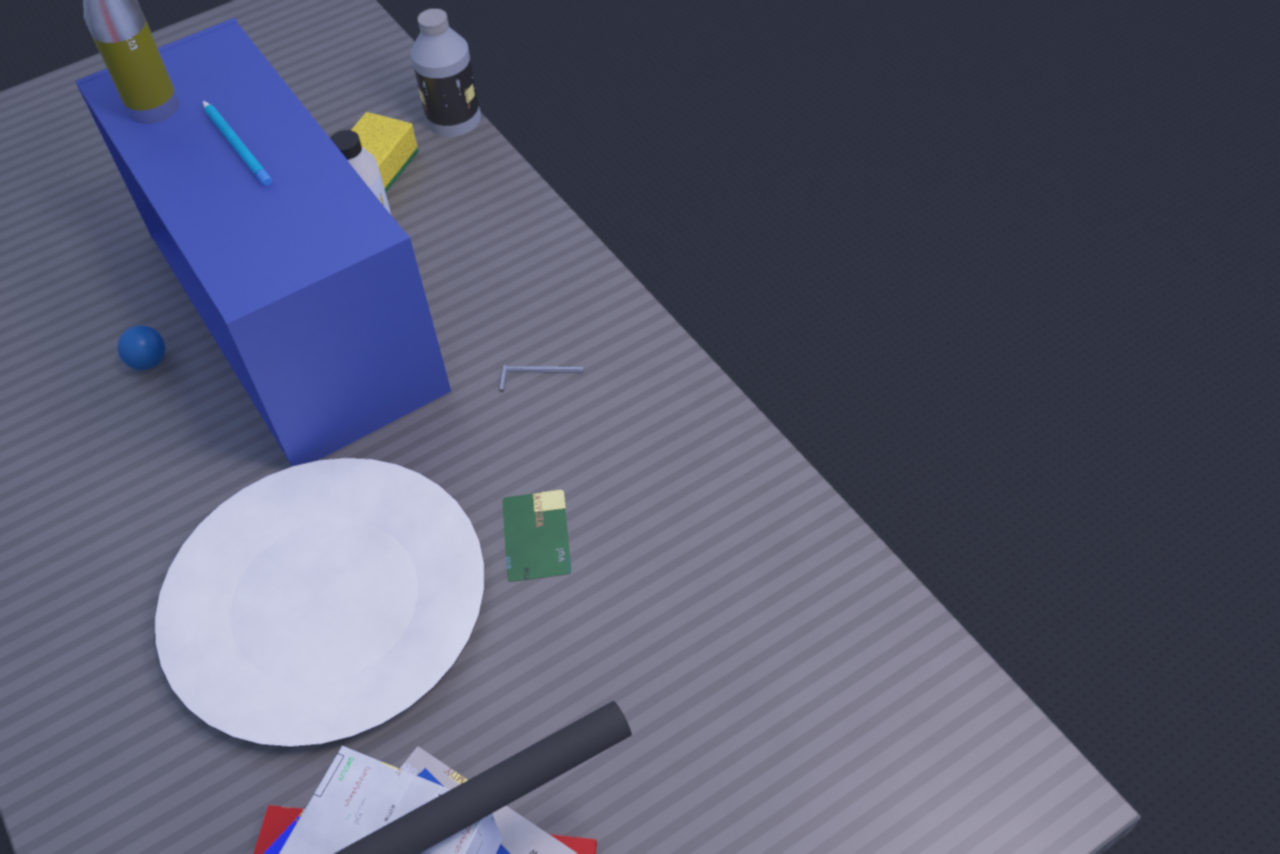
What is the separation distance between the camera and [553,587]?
1.066 metres

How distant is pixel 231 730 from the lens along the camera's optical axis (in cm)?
98.5

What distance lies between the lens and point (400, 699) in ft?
3.262

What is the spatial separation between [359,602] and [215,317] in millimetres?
373

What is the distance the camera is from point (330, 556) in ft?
3.580

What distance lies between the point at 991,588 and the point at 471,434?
1132 millimetres

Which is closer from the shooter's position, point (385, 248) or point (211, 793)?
point (211, 793)

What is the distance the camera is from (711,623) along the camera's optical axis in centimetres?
103.7

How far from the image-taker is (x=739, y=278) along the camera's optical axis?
2.455 meters

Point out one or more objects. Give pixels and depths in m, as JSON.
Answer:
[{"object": "bottle", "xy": [444, 77], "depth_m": 1.361}, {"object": "hex key", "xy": [534, 369], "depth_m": 1.205}]

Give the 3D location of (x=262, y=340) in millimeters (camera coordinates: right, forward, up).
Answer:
(-302, 1027, 69)

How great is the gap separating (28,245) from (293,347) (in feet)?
1.596

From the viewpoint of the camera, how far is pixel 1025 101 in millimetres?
2725

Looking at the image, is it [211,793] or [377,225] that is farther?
[377,225]

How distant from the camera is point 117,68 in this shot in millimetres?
1104

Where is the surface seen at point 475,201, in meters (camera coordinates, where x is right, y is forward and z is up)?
(-0.174, 1.357, 0.238)

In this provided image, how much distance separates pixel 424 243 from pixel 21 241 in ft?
1.419

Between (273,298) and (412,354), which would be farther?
(412,354)
